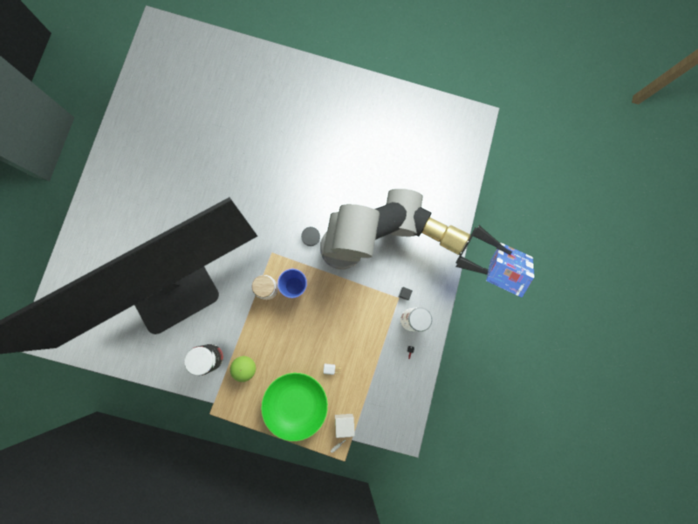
From the lens, the can near (416, 320) is about 3.8 ft away.
The z-distance from the camera to the cup near (291, 283) is 4.2 ft.
From the lens, point (696, 251) is about 6.9 ft away.
The cap near (311, 236) is at a depth of 4.2 ft.
Point (62, 326) and the cube near (345, 425) differ in depth, and the closer of them is point (62, 326).
